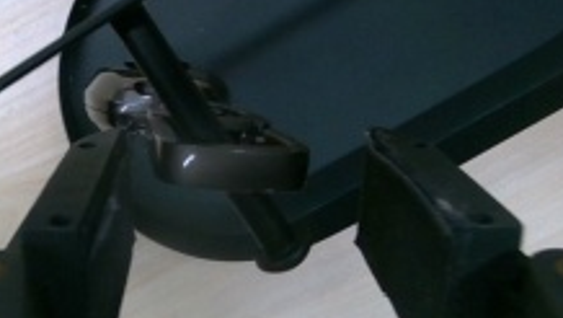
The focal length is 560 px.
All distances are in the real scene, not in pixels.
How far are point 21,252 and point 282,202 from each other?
0.20 meters

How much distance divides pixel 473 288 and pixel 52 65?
206 millimetres

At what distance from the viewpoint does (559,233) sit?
313 millimetres

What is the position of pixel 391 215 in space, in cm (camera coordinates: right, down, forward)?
(1.7, 0.9, 9.4)

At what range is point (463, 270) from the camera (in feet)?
0.25

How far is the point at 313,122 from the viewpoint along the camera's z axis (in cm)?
26.5

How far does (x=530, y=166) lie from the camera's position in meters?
0.30

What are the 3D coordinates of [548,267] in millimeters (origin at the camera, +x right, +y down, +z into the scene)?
(32, 13, 74)

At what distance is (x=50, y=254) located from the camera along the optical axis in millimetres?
68

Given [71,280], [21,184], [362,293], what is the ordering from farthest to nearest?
[362,293] > [21,184] > [71,280]

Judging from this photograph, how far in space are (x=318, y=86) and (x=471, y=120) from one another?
7.6 centimetres

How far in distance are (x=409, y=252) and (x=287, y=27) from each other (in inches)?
7.02

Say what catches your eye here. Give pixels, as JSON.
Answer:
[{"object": "small brown fob", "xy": [223, 166]}]

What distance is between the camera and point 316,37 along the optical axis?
255 millimetres

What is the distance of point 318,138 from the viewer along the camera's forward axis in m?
0.27

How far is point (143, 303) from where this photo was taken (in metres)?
0.27

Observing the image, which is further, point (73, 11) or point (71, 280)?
point (73, 11)

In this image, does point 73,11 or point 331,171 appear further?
point 331,171
